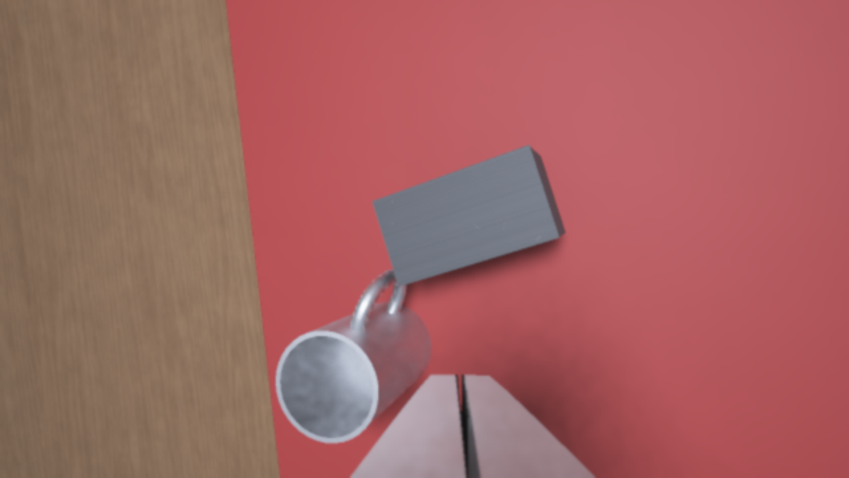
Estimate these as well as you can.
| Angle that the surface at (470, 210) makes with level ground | 0 degrees |
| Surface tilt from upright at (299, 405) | 0 degrees |
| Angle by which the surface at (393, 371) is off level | 90 degrees |
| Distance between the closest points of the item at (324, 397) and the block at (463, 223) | 0.4 centimeters |
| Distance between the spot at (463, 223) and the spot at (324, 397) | 15.7 centimeters |
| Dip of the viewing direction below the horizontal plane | 73 degrees |
